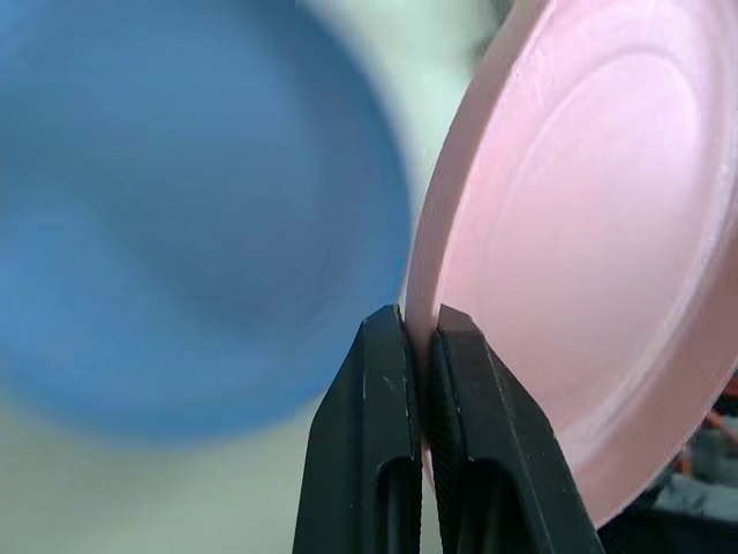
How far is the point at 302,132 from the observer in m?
0.21

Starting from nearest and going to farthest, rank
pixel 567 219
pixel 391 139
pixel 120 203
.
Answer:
pixel 567 219 → pixel 120 203 → pixel 391 139

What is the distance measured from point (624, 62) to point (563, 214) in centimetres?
4.4

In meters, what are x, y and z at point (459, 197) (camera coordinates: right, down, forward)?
(0.015, -0.014, 0.077)

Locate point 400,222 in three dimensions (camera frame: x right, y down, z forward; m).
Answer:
(0.017, -0.030, 0.238)

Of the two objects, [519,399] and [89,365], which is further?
[89,365]

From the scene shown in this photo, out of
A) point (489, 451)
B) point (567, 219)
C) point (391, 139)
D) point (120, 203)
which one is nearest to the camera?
point (489, 451)

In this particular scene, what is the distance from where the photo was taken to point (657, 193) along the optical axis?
0.512 ft

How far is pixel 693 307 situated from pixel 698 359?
2.2 centimetres

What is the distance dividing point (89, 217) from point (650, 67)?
18.6 centimetres

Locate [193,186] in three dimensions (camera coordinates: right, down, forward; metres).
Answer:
(-0.069, -0.037, 0.179)

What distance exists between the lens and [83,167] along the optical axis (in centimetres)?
15.6

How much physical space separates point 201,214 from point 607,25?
148 millimetres

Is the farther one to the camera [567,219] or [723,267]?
[723,267]

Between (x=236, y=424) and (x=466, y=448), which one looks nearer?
(x=466, y=448)

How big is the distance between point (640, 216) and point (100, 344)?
19.2cm

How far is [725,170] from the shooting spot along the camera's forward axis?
17.7 cm

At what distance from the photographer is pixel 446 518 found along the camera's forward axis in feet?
0.22

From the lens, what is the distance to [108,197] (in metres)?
0.16

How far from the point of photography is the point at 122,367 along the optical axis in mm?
162

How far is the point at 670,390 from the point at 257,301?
0.583ft

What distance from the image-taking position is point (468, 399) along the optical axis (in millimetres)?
67

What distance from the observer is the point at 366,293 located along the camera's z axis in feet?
0.74
